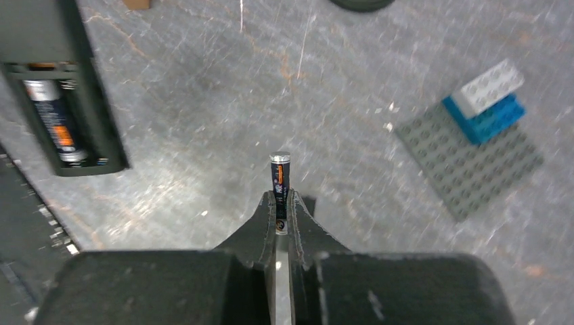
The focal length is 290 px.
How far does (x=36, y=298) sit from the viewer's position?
0.983ft

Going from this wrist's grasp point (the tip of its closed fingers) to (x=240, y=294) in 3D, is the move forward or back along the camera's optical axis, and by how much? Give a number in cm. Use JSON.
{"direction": "back", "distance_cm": 10.7}

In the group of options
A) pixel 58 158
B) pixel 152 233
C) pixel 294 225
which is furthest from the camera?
pixel 152 233

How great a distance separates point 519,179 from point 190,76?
1.302ft

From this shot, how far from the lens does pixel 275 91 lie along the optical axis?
343 millimetres

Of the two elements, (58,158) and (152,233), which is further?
(152,233)

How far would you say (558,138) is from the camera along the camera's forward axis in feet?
1.157

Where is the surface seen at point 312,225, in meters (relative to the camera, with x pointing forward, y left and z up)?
(0.098, -0.009, -0.021)

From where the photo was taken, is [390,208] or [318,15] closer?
[390,208]

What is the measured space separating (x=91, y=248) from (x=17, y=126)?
0.530ft

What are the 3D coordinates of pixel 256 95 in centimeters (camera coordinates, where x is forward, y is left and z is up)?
(34.2, 3.4, 7.8)

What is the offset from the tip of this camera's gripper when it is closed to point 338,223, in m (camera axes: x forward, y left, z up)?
(0.177, -0.060, -0.050)

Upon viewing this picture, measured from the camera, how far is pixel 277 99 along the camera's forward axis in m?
0.342

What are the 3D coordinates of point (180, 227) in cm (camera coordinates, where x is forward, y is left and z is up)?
(31.8, 11.5, -7.0)

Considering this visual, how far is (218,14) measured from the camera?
0.353 m

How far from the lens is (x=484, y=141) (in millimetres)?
318

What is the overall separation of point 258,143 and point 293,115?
0.052 meters

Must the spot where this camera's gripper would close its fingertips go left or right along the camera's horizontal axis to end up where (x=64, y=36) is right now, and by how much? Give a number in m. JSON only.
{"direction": "left", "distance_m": 0.088}

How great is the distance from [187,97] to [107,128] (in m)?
0.201

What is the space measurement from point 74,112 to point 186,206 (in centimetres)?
19.8

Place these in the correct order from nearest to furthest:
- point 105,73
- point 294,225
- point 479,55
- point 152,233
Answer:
point 294,225, point 152,233, point 105,73, point 479,55

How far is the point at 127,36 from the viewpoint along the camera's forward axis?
34.4 centimetres

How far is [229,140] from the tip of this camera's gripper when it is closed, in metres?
0.199

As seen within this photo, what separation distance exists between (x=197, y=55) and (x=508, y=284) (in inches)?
17.44

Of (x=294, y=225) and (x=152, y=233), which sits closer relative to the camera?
(x=294, y=225)

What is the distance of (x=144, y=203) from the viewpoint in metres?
0.320

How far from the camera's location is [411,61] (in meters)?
0.356
